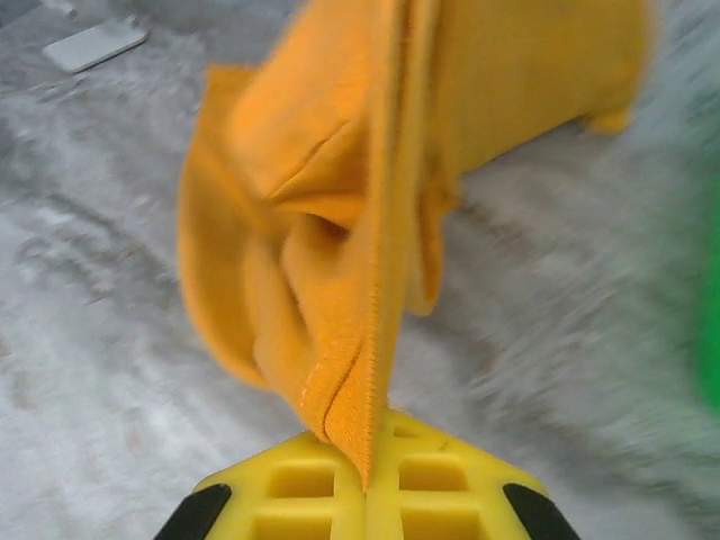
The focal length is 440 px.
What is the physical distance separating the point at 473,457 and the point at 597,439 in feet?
1.03

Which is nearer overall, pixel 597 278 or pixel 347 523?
pixel 347 523

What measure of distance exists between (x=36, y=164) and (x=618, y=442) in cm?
59.2

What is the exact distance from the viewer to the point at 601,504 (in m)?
0.30

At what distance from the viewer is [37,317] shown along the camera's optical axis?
35.9 cm

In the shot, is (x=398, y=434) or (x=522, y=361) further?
(x=522, y=361)

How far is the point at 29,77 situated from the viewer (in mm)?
524

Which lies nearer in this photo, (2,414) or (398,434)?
(398,434)

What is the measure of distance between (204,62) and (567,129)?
454mm

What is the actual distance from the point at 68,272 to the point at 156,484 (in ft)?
0.67

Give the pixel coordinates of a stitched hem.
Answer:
[362,371]

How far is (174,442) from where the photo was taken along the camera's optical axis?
0.31 metres

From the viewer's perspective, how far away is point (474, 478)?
6.5 cm

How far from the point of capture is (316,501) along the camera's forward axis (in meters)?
0.06

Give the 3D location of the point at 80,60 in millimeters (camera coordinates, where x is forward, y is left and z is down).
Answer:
(534, 346, -259)

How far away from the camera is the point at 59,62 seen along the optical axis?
0.53 m

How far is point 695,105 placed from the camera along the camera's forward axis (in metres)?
0.50

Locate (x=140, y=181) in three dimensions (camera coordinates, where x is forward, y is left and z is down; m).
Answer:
(0.442, 0.224, -0.090)
